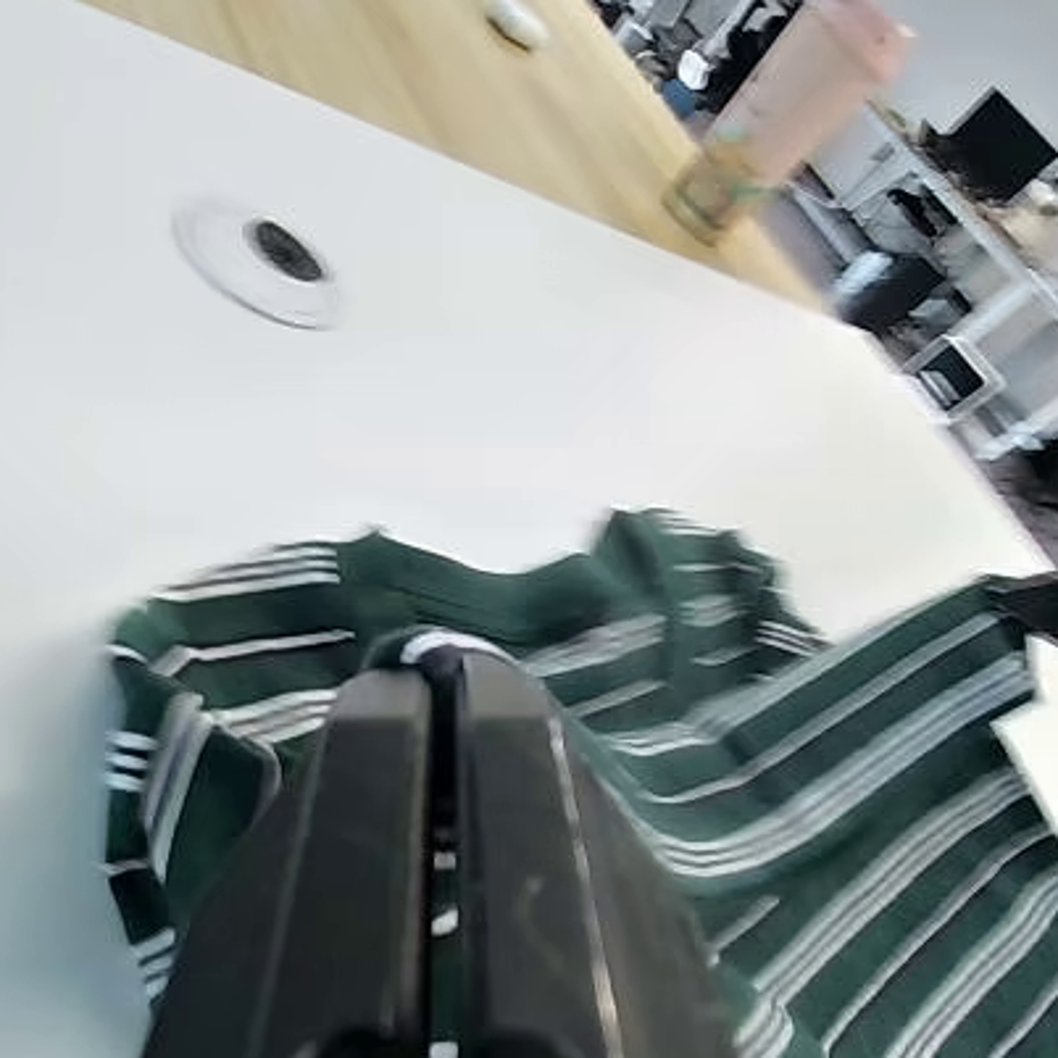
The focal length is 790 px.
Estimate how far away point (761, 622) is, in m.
0.307
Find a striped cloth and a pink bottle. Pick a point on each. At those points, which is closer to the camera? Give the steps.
Striped cloth: pixel (825, 804), depth ~ 25.1 cm
Pink bottle: pixel (769, 106), depth ~ 58.3 cm
Depths: 25.1 < 58.3
Answer: striped cloth
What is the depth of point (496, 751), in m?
0.071
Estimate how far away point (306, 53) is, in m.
0.408
